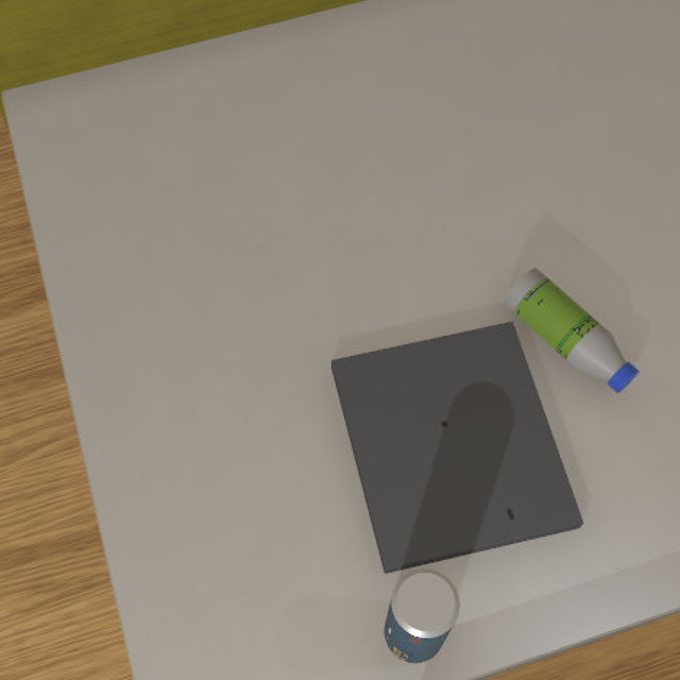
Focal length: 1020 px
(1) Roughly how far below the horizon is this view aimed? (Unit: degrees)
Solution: 64
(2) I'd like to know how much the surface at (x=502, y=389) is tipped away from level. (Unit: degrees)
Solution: 0
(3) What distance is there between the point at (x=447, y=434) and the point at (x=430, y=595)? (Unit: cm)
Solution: 21.2
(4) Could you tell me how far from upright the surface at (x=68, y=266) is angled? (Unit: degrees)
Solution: 90
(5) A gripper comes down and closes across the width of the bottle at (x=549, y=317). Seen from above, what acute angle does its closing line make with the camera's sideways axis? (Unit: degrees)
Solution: 43
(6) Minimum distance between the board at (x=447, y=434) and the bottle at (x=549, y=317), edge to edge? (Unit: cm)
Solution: 0.8
